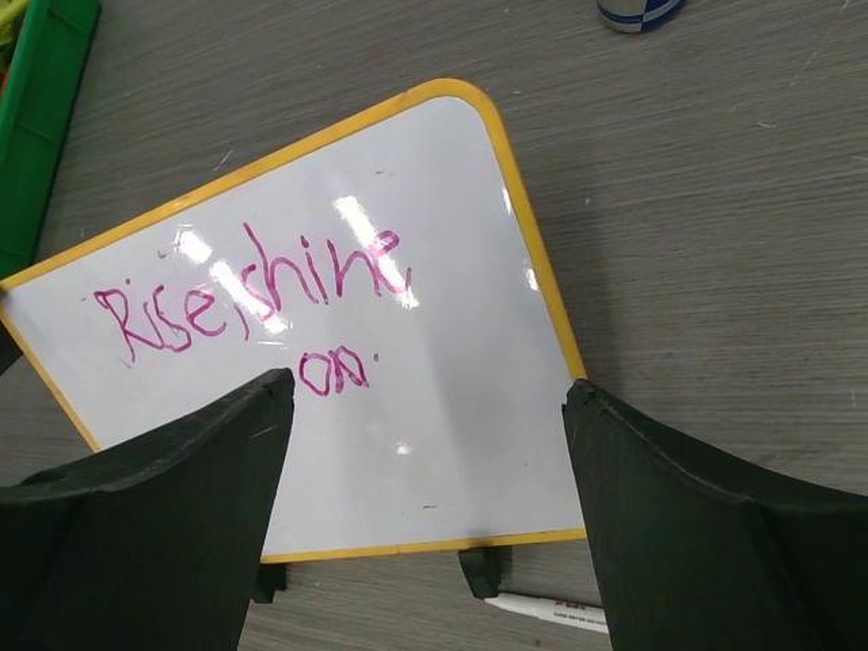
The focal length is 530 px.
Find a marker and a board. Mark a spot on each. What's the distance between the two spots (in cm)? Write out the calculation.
Marker: pixel (577, 616), depth ≈ 26.4 cm
Board: pixel (372, 261), depth ≈ 22.3 cm
Difference across the image ≈ 19.8 cm
Depth difference = 26.4 - 22.3 = 4.1 cm
Total distance = √(difference across the image² + depth difference²) = √(19.8² + 4.1²) = 20.2 cm
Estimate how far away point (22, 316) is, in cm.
28.2
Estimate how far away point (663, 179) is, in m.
0.290
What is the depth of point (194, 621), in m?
0.091
